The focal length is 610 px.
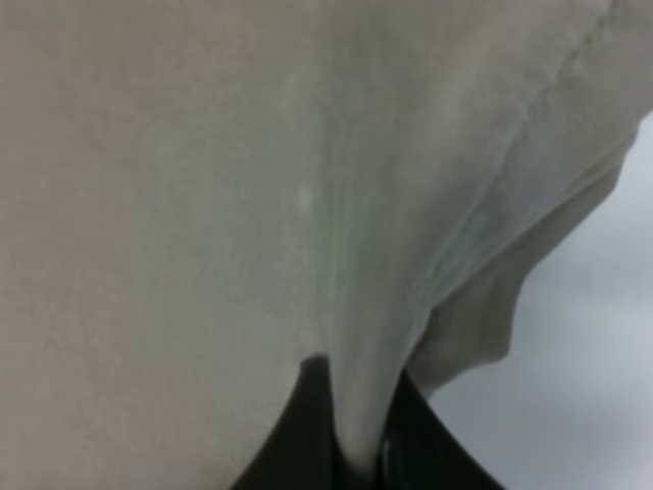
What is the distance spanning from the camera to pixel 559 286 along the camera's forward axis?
0.863 ft

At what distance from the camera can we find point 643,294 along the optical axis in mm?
278

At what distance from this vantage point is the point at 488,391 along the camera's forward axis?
0.867 ft

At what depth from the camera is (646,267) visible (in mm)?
275

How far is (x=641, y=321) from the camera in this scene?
0.921 feet

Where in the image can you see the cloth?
(203, 203)

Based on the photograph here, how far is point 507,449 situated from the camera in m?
0.275

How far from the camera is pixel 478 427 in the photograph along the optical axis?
0.267m

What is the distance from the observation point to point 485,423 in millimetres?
268
